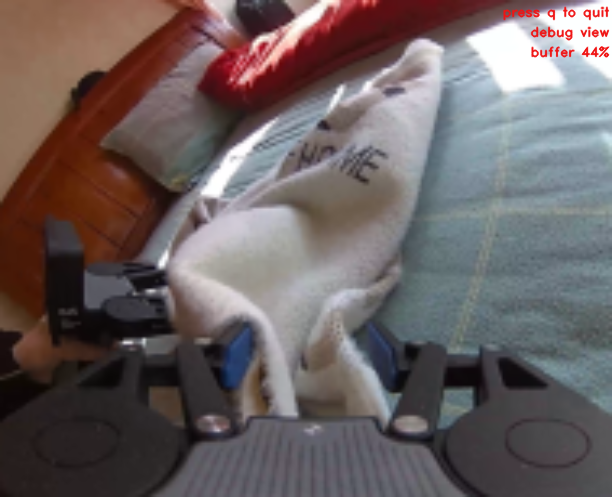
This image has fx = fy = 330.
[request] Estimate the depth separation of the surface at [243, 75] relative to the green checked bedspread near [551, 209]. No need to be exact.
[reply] Around 83 centimetres.
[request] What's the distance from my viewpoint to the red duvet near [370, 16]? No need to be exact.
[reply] Around 60 centimetres.
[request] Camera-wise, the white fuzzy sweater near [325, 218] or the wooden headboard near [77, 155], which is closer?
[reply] The white fuzzy sweater.
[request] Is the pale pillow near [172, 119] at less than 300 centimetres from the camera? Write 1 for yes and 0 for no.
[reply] 1
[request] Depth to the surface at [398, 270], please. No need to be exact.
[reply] Around 26 centimetres.
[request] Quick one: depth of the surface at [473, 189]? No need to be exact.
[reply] Around 26 centimetres.
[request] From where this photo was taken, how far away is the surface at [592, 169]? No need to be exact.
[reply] Around 18 centimetres.
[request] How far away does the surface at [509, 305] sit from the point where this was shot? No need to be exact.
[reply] Around 18 centimetres.
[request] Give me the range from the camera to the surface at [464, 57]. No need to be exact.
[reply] Around 40 centimetres.
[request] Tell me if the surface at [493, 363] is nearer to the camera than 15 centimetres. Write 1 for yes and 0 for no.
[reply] 1
